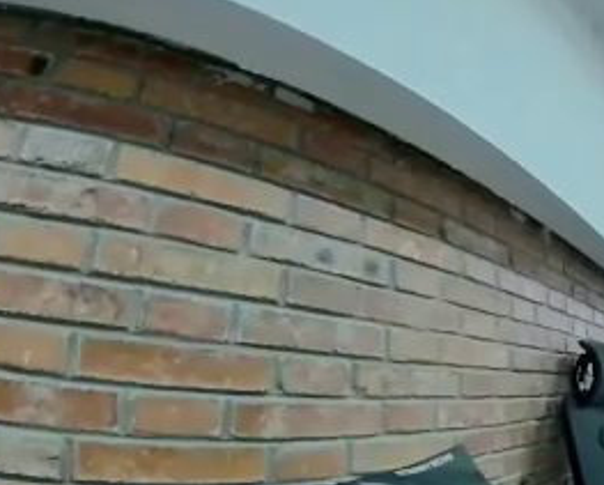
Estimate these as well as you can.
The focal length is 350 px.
The z-distance from the camera to the spot at pixel x=437, y=120 is 52.7 cm.
Relative to the camera, the spot at pixel x=242, y=247 sits at a depth of 46.0 cm.
Of the spot at pixel x=598, y=479 and the spot at pixel x=182, y=479, nearest the camera position is the spot at pixel x=182, y=479.
A string stretched from the spot at pixel x=598, y=479 to the spot at pixel x=182, y=479 would measure 88.1 cm.
The Euclidean distance from the spot at pixel x=370, y=341 to the spot at pixel x=497, y=198 measures 50.4 cm.
